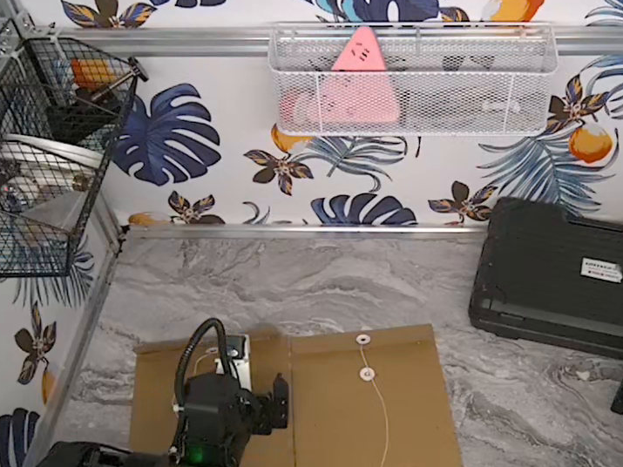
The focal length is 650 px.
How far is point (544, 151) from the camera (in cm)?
114.4
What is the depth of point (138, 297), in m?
1.15
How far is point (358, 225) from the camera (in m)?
1.28
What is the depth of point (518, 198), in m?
1.23
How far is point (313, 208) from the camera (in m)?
1.26
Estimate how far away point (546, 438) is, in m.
0.97
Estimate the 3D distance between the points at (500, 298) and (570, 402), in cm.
19.5
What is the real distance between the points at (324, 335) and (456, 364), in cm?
22.7
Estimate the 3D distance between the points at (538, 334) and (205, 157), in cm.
65.6
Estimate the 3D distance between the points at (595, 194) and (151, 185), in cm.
83.4
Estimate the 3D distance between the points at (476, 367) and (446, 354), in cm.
5.3
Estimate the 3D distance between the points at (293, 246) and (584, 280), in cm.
52.7
